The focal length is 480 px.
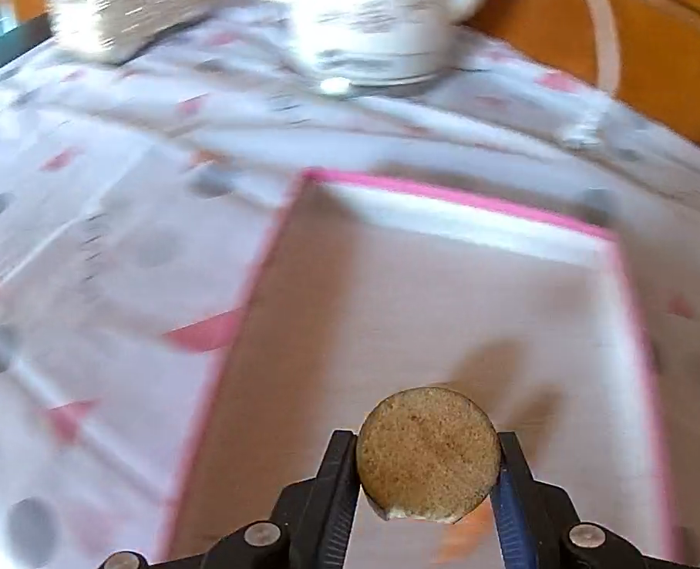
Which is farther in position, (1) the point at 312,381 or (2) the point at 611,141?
(2) the point at 611,141

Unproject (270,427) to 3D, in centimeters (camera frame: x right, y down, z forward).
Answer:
(-3.5, 5.9, 19.2)

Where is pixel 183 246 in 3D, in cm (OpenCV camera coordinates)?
(-9.6, -2.3, 26.1)

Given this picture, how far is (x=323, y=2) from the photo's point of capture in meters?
0.34

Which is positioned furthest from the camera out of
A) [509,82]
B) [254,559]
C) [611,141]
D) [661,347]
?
[509,82]

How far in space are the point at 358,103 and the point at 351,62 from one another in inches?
1.49

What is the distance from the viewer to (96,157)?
12.27 inches

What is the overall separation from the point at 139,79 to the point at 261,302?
309 millimetres

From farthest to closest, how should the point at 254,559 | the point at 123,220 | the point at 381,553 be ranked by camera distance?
the point at 123,220 → the point at 381,553 → the point at 254,559

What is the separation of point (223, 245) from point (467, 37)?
35.1 centimetres

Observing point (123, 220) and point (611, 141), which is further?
point (611, 141)

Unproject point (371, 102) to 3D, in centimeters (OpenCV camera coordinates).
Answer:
(1.4, -15.1, 37.3)

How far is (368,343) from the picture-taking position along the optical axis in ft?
0.73

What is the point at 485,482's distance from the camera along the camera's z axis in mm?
93

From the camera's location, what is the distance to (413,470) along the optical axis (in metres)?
0.10

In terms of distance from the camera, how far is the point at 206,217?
276 millimetres

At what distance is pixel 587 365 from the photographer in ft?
0.73

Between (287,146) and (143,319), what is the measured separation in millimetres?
158

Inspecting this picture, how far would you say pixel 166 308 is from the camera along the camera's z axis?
232 mm

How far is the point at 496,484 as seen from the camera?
96 millimetres

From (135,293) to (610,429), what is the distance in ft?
0.83

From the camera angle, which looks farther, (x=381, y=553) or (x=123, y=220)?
(x=123, y=220)

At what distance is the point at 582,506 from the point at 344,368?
12.5 cm
